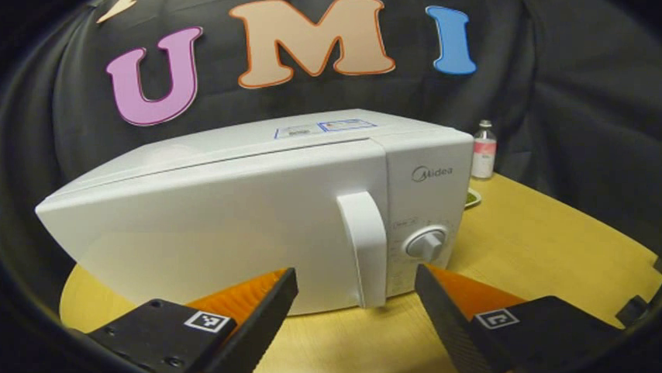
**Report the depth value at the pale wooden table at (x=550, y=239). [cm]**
Maybe 28.2 centimeters.

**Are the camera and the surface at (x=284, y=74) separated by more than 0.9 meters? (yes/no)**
no

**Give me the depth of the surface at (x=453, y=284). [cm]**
10.1 centimeters from the camera.

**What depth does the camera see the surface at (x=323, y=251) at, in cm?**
Roughly 18.8 centimeters.

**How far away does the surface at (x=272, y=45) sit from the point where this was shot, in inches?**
Approximately 17.7 inches.

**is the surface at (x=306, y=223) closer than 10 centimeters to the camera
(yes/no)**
no

